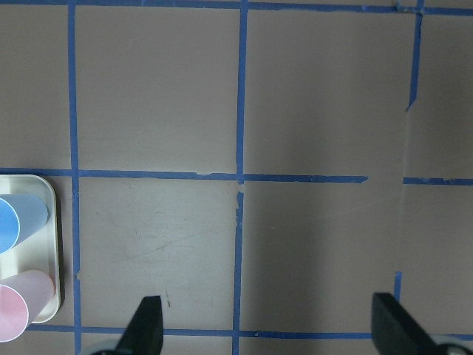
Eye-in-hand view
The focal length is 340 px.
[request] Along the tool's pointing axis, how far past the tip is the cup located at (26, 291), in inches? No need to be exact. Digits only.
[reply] 11
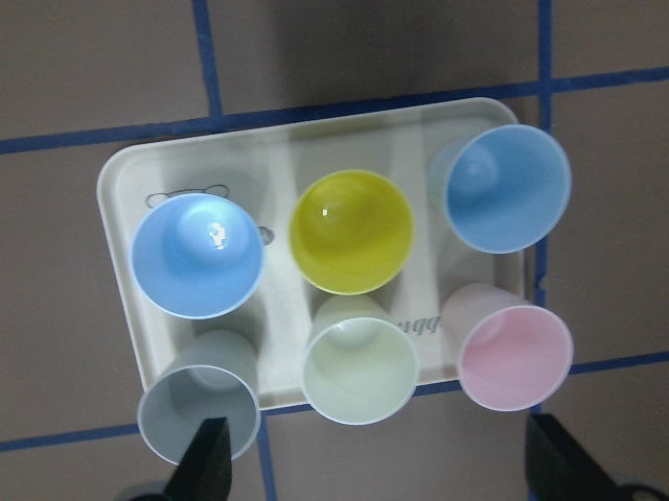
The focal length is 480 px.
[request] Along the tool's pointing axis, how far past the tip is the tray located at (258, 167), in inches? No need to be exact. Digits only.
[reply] 8
